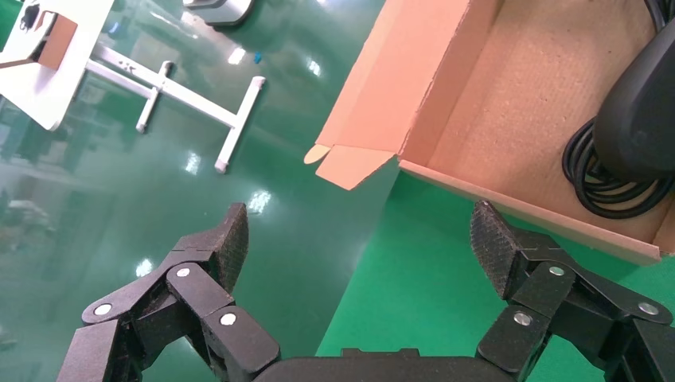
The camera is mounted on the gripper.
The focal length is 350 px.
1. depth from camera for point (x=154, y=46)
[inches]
approximately 97.8 in
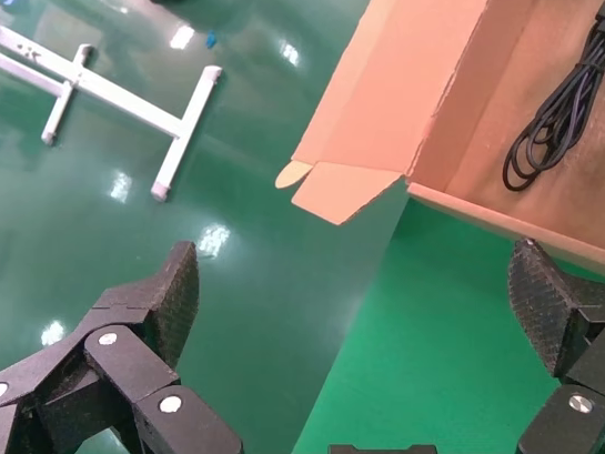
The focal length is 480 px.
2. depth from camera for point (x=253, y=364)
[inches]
approximately 51.0 in
